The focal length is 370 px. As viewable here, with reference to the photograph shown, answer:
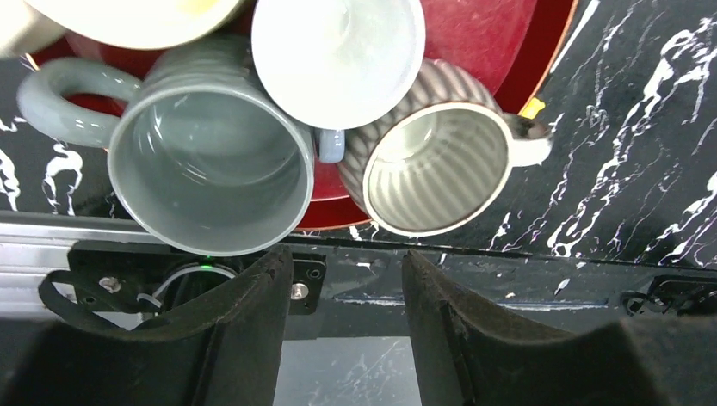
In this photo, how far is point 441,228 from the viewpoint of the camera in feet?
0.747

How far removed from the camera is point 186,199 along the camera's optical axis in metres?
0.206

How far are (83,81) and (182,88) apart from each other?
76mm

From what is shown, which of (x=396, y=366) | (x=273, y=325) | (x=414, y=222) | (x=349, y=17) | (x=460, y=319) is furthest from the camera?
(x=396, y=366)

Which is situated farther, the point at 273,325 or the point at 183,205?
the point at 183,205

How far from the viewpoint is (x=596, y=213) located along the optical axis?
366 mm

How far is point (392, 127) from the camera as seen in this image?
18.2 cm

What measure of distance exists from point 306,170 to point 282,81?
1.70 inches

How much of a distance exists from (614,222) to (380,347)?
27.8 centimetres

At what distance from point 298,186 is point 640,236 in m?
0.392

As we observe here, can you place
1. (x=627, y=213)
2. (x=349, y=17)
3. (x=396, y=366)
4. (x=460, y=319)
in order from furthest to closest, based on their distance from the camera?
(x=396, y=366)
(x=627, y=213)
(x=349, y=17)
(x=460, y=319)

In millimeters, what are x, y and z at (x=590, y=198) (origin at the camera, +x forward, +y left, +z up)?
(352, -218, 4)

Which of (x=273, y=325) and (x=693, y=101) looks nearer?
(x=273, y=325)

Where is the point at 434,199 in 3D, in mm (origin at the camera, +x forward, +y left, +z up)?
(243, -49, 2)

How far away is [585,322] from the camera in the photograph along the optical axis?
466 mm

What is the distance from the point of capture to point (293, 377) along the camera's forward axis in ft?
1.373

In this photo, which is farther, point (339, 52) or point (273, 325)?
point (339, 52)

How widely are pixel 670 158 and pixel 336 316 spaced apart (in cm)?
34.6

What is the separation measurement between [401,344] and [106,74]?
1.218 feet

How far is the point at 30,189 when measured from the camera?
24.2 centimetres

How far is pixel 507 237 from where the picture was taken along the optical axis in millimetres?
360

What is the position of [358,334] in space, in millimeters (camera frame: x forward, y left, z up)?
(394, 0, -140)

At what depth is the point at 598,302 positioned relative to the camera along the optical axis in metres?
0.456
